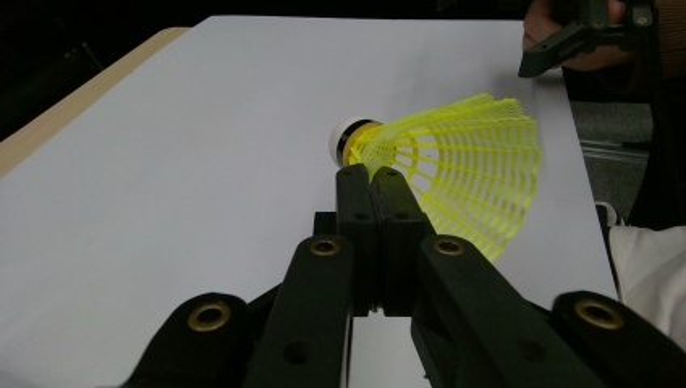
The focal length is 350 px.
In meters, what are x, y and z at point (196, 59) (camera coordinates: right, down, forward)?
(-0.191, -0.177, 0.459)

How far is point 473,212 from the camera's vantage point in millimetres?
144

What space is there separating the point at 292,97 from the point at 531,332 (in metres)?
0.359

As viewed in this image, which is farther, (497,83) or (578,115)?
(578,115)

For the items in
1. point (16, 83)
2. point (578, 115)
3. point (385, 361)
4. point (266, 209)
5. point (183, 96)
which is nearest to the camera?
point (385, 361)

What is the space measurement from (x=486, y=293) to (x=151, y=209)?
27.9 cm

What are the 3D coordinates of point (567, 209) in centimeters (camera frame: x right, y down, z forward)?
(16.2, 1.2, 24.9)

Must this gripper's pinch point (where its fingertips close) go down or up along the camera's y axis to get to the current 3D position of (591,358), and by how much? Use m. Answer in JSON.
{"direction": "down", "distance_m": 0.018}

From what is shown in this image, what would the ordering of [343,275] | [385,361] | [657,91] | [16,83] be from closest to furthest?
[343,275] < [385,361] < [657,91] < [16,83]

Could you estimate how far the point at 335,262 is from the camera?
7.0cm

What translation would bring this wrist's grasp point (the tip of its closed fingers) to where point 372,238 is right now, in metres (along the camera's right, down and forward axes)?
(-0.003, 0.004, -0.028)

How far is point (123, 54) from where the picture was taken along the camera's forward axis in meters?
1.289

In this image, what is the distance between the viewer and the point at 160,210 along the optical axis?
27.5 cm

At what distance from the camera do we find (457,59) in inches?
16.19

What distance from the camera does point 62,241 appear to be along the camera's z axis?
0.260 meters

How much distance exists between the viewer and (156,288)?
0.745 feet

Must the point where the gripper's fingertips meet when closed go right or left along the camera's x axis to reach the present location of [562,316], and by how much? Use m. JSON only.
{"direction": "right", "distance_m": 0.026}

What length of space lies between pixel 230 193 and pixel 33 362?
0.155 meters

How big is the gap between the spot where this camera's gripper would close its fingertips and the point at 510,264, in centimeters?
15.1

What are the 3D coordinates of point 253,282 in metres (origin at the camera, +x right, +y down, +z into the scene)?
(-0.057, 0.057, 0.225)

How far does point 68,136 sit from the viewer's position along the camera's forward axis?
35.7 cm

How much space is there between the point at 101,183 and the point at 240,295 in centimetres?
18.3

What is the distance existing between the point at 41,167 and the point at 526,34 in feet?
1.495

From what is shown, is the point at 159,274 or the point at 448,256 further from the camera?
the point at 159,274

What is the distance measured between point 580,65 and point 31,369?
471 mm

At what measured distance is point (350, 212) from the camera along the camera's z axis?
8.9cm

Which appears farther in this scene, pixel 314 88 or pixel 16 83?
pixel 16 83
